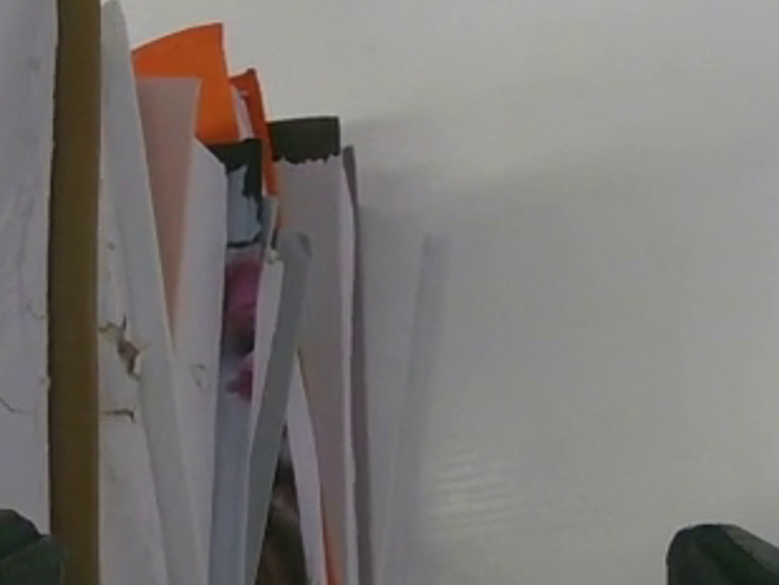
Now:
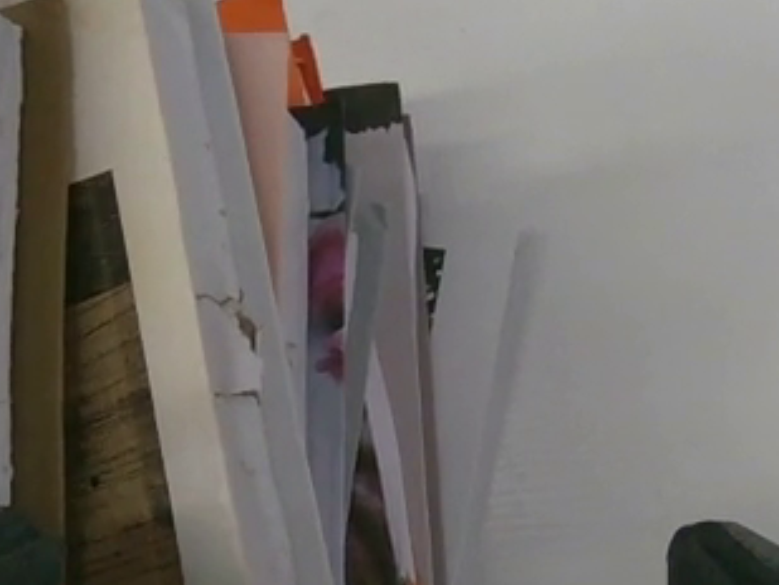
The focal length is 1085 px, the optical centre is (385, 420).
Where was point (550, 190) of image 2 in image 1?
[458, 209]
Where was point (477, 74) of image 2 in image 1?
[385, 102]
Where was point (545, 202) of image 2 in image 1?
[453, 222]
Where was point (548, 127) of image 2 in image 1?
[454, 149]
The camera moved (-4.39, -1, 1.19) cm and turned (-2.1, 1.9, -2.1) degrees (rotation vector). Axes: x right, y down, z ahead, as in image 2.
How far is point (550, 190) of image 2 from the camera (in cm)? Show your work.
Same point in image 1: (458, 209)
Lens distortion: small
Without the rotation = (458, 209) rotated by (2.1, -1.9, 2.1) degrees = (431, 170)
Disparity in x = 431 - 550 = -119 px
Pixels from centre = 431 - 385 = 46 px
Depth = (focal length * move right - pixels from centre * move ahead) / disparity = (1085 * (-4.39) - 46 * 1.19) / (-119) = (-4763.15 - 54.74) / (-119) = -4817.89 / (-119) = 40.5 cm
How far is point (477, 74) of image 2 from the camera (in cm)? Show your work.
Same point in image 1: (385, 102)
Lens distortion: small
Without the rotation = (385, 102) rotated by (2.1, -1.9, 2.1) degrees = (361, 58)
Disparity in x = 361 - 477 = -116 px
Pixels from centre = 361 - 385 = -24 px
Depth = (focal length * move right - pixels from centre * move ahead) / disparity = (1085 * (-4.39) - (-24) * 1.19) / (-116) = (-4763.15 - (-28.56)) / (-116) = -4734.59 / (-116) = 40.8 cm
